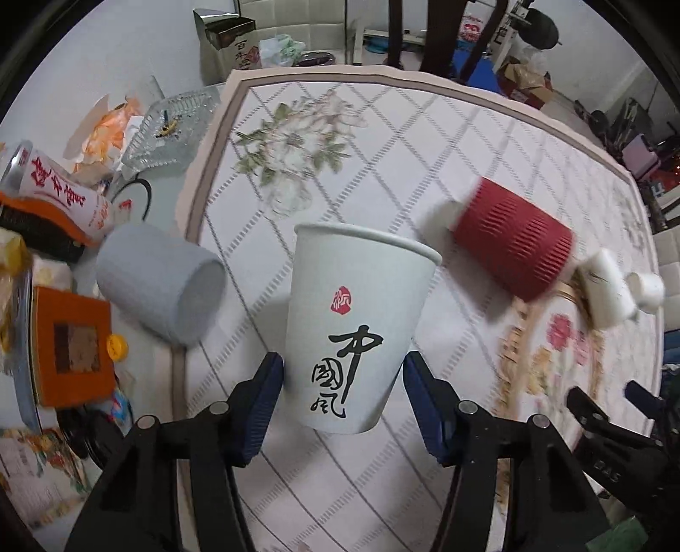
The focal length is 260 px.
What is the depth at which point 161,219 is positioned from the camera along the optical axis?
0.849 ft

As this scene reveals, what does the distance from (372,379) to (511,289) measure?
18.6 cm

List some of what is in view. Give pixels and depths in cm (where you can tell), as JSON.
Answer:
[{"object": "grey cup", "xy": [163, 281], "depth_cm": 16.1}, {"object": "orange box", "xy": [73, 344]}, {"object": "glass dish", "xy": [169, 131]}]

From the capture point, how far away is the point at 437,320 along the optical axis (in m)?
0.235

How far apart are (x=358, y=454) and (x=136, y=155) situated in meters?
0.471

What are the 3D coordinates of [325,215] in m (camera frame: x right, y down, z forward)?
(-0.015, -0.060, 0.256)

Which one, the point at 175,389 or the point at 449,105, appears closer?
the point at 175,389

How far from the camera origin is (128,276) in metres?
0.160

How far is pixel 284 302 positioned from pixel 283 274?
27mm

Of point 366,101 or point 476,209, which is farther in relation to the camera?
point 366,101

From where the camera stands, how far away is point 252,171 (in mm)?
267

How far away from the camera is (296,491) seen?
195 mm

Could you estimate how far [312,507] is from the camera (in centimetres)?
19.1

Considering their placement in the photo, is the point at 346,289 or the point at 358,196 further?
the point at 358,196

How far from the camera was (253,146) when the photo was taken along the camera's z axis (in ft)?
0.903

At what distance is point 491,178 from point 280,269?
27.2 centimetres

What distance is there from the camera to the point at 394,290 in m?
0.091

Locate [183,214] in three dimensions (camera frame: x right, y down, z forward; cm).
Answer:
(-17.8, -7.3, 25.6)
